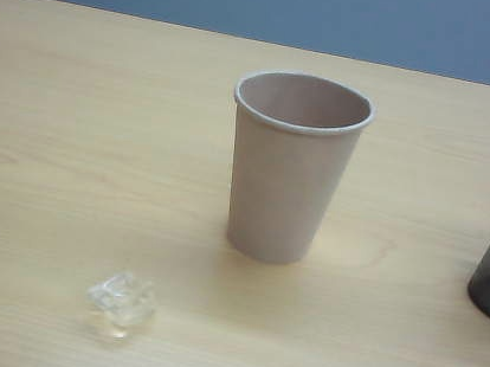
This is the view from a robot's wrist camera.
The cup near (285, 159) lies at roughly 10.6 in from the camera.
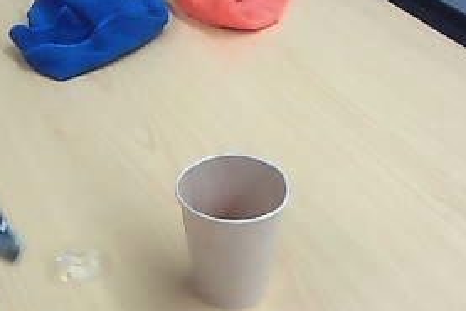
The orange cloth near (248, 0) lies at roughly 35.1 in from the camera.
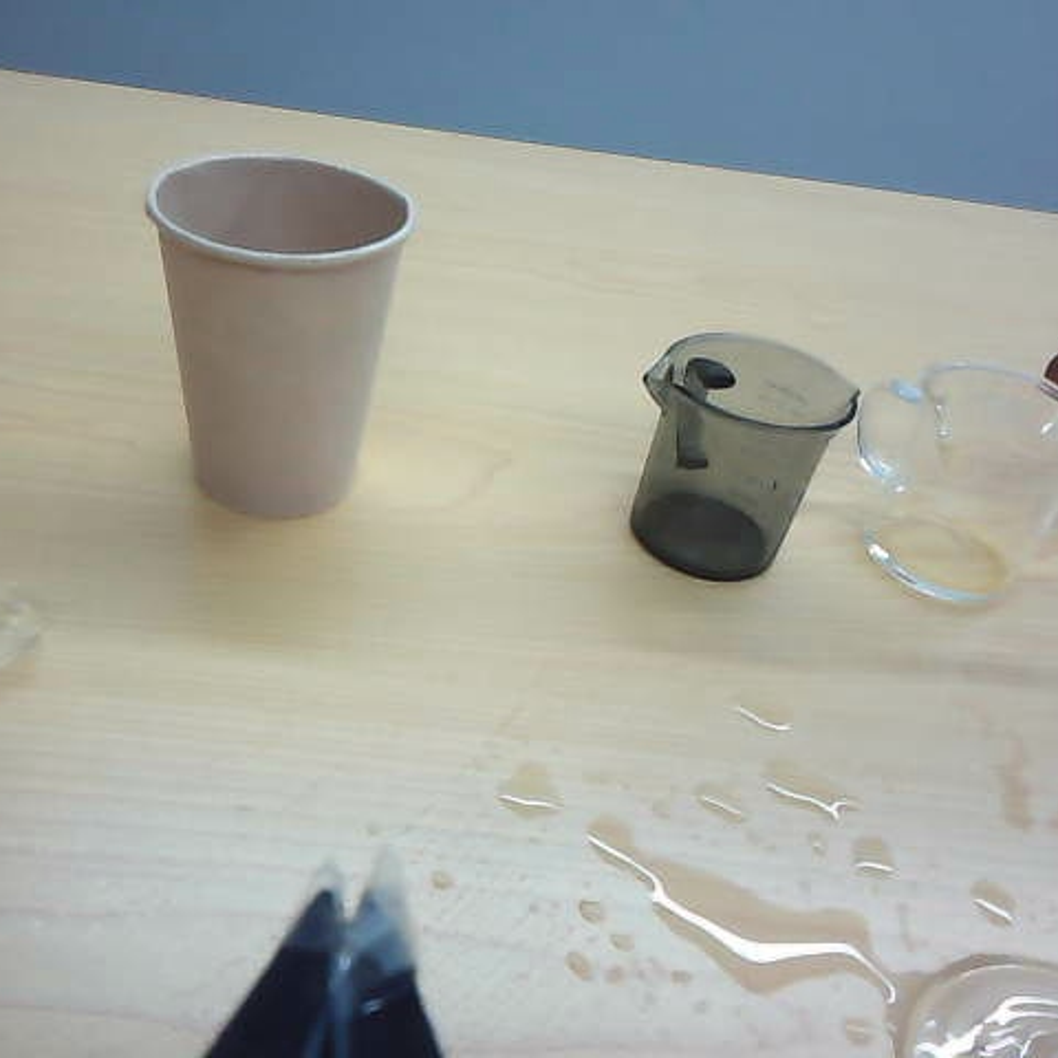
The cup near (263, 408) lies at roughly 11.4 in from the camera.
